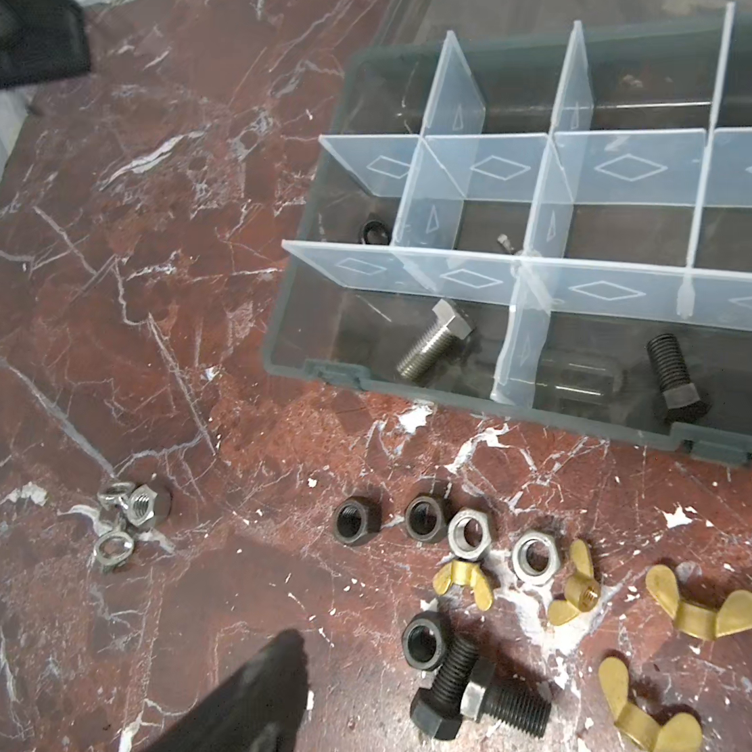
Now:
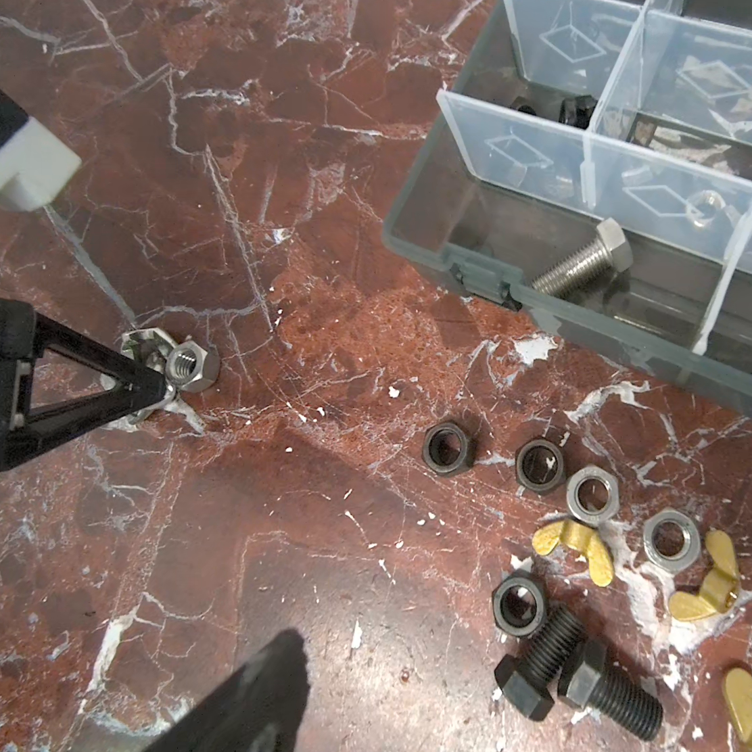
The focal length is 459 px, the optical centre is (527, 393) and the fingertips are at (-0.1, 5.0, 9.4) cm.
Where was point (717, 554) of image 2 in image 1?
[578, 560]
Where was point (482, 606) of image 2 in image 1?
[403, 650]
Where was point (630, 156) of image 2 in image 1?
[427, 256]
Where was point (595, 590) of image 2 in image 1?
[489, 615]
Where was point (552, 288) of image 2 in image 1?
[411, 367]
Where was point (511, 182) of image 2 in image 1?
[372, 286]
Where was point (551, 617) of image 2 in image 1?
[449, 648]
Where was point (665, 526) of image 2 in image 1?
[536, 546]
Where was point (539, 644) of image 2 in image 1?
[442, 673]
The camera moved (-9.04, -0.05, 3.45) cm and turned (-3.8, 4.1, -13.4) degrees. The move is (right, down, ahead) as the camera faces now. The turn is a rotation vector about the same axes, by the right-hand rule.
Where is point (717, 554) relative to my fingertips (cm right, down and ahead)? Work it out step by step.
Match in image 1: (578, 560)
Lens distortion: small
Corrected for the turn = (578, 560) rotated by (3.8, -4.1, 13.4) degrees = (509, 529)
Disparity in x = 509 - 717 = -208 px
Pixels from centre = 509 - 527 = -18 px
Depth = (focal length * move right - pixels from centre * move ahead) / disparity = (459 * (-9.04) - (-18) * 3.45) / (-208) = (-4149.36 - (-62.1)) / (-208) = -4087.26 / (-208) = 19.7 cm
Right of the camera: about 8.2 cm
Down from the camera: about 6.5 cm
Offset = (right, down, depth) - fingertips = (8.2, 6.5, 19.7) - (-0.1, 5.0, 9.4) = (8.3, 1.5, 10.3) cm
Between the fingers? no
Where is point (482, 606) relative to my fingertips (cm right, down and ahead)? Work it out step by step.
Match in image 1: (403, 650)
Lens distortion: small
Corrected for the turn = (403, 650) rotated by (3.8, -4.1, 13.4) degrees = (319, 579)
Disparity in x = 319 - 482 = -163 px
Pixels from centre = 319 - 527 = -208 px
Depth = (focal length * move right - pixels from centre * move ahead) / disparity = (459 * (-9.04) - (-208) * 3.45) / (-163) = (-4149.36 - (-717.6)) / (-163) = -3431.76 / (-163) = 21.1 cm
Right of the camera: about -2.1 cm
Down from the camera: about 9.2 cm
Offset = (right, down, depth) - fingertips = (-2.1, 9.2, 21.1) - (-0.1, 5.0, 9.4) = (-2.0, 4.2, 11.7) cm
Between the fingers? no
